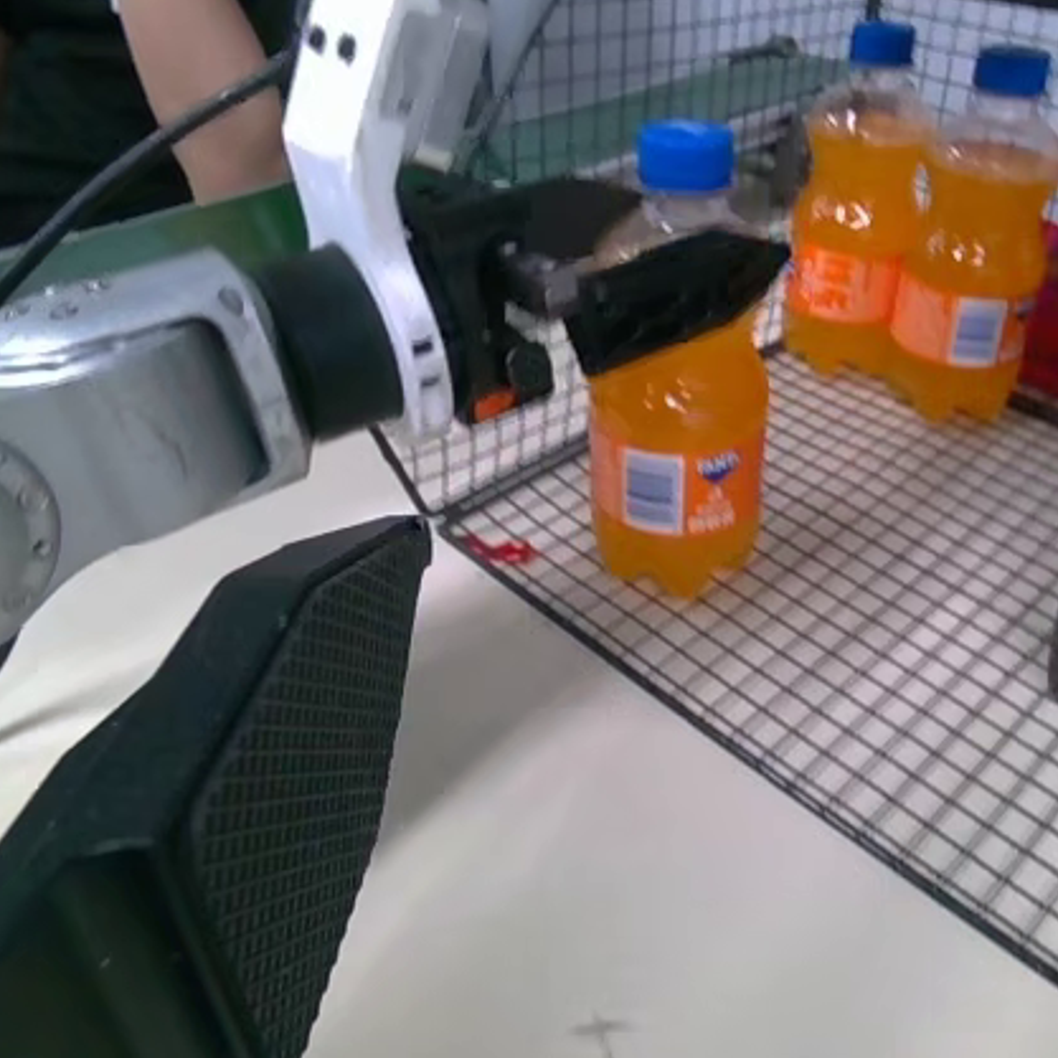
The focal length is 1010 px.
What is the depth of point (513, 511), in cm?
40.5
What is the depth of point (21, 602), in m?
0.194
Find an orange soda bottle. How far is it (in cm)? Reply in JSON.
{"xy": [973, 275], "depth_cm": 42.3}
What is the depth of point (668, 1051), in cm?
23.6
